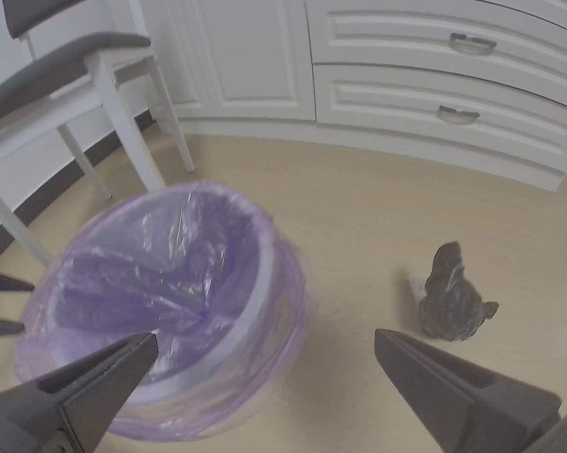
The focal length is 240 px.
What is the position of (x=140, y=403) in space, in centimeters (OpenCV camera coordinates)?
(-8.4, 10.9, 10.8)

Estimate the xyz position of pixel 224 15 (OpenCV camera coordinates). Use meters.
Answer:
(-0.160, -0.616, 0.528)

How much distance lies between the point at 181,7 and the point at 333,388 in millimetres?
1034

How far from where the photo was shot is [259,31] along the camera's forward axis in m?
0.540

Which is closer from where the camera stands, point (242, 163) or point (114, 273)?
point (114, 273)

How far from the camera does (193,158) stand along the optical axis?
0.816m

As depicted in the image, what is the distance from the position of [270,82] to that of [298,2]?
0.249 meters

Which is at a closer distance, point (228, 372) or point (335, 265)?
point (228, 372)

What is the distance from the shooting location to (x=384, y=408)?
0.898ft

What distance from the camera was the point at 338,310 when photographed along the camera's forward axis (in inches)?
15.25

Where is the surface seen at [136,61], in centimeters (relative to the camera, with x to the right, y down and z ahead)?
(-37.0, -42.5, 45.7)

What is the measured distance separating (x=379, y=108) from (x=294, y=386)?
0.671 meters

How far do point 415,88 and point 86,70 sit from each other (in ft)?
2.239

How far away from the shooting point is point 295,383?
31.5 centimetres

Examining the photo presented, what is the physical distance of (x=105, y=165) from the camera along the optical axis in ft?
2.985

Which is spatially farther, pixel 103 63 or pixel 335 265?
pixel 335 265

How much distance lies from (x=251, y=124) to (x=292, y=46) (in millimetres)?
327

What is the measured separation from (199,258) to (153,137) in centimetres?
105.9

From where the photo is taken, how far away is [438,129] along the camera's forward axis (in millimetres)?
557

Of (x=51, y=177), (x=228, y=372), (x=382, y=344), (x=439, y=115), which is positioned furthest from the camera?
(x=51, y=177)

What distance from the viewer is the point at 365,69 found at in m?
0.526

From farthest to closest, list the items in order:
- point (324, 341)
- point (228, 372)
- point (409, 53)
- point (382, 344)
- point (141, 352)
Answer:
point (409, 53) → point (324, 341) → point (228, 372) → point (382, 344) → point (141, 352)

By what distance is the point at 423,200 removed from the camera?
538 mm
